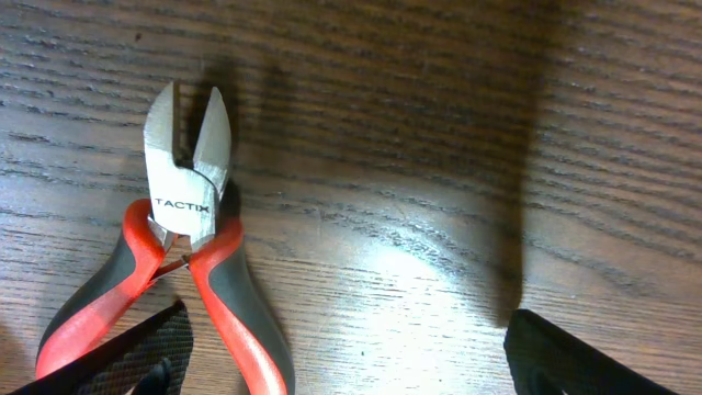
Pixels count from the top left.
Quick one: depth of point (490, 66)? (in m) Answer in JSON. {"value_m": 0.067}
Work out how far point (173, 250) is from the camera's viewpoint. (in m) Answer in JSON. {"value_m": 0.085}
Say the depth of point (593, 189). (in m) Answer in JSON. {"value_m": 0.080}
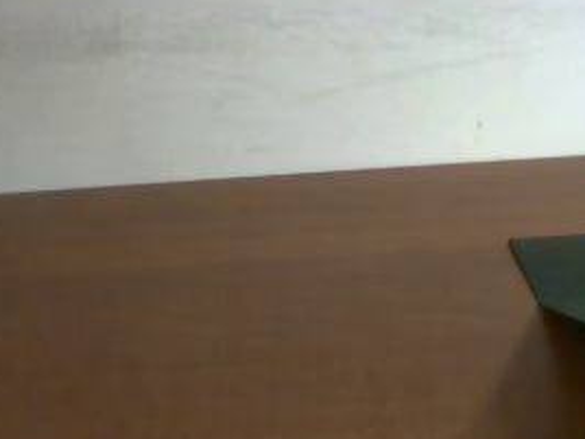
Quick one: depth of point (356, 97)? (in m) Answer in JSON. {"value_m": 0.607}
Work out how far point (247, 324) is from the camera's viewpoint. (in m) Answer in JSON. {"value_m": 0.435}
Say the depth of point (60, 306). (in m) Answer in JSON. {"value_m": 0.470}
